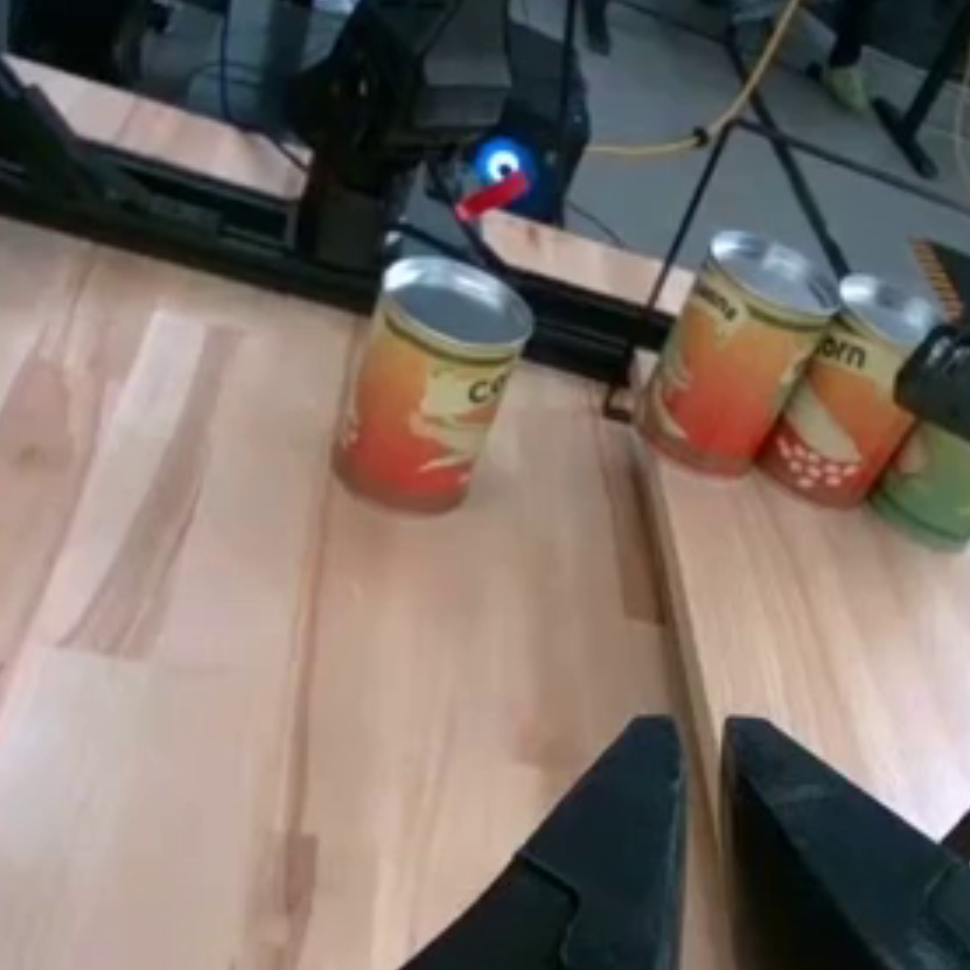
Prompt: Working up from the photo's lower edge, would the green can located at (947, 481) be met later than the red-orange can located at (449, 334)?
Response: no

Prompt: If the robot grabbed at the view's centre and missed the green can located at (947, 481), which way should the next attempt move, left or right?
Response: right

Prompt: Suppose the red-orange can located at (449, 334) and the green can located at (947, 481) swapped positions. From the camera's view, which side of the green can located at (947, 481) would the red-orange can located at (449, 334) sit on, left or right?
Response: right

